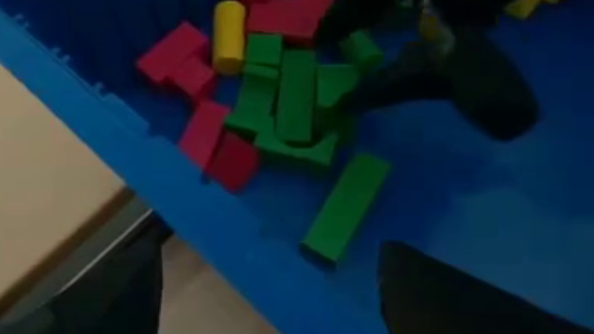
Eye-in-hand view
If a printer prints this photo starting from its bottom edge, which of the yellow block seen at (231, 11) or the red block seen at (234, 164) gets printed first?
Answer: the red block
If I put my fingers on the left side of the yellow block seen at (231, 11), from the camera's view, are they between the yellow block seen at (231, 11) and the green plastic block seen at (358, 184)?
Answer: no
Between saying the large blue bin seen at (568, 212) is on the photo's right and saying it is on the photo's left, which is the mistake, the second or the first?
Answer: the second
